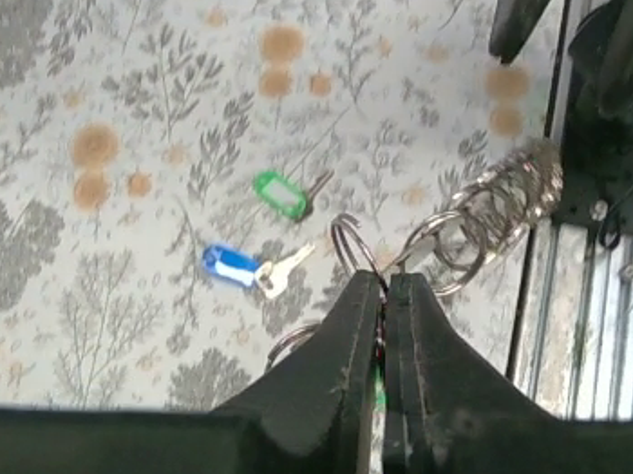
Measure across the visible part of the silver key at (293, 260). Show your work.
Physical span ≈ 5.3 cm
Edge pixels: (260, 286), (315, 245)
Apparent span = √((315 − 260)² + (286 − 245)²) = 69 px
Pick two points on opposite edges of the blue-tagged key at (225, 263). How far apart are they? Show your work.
Physical span ≈ 4.5 cm
Edge pixels: (203, 253), (255, 276)
Apparent span = √((255 − 203)² + (276 − 253)²) = 57 px
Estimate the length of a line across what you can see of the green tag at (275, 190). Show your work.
Physical span ≈ 4.7 cm
Edge pixels: (257, 177), (303, 210)
Apparent span = √((303 − 257)² + (210 − 177)²) = 57 px
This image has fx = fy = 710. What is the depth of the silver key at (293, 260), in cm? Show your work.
Depth = focal length × physical span / apparent span = 710 × 5.3 / 69 = 54.5 cm
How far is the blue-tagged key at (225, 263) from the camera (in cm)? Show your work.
Depth = focal length × physical span / apparent span = 710 × 4.5 / 57 = 56.1 cm
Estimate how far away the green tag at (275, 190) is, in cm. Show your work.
Depth = focal length × physical span / apparent span = 710 × 4.7 / 57 = 58.5 cm
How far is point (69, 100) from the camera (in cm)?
60.3
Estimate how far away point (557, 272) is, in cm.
55.1
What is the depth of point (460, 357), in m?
0.093
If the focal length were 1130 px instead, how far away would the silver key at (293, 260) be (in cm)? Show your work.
Depth = focal length × physical span / apparent span = 1130 × 5.3 / 69 = 86.8 cm
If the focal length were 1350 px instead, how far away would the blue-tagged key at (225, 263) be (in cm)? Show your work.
Depth = focal length × physical span / apparent span = 1350 × 4.5 / 57 = 106.6 cm
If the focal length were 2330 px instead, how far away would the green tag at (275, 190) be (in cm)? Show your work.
Depth = focal length × physical span / apparent span = 2330 × 4.7 / 57 = 192.1 cm
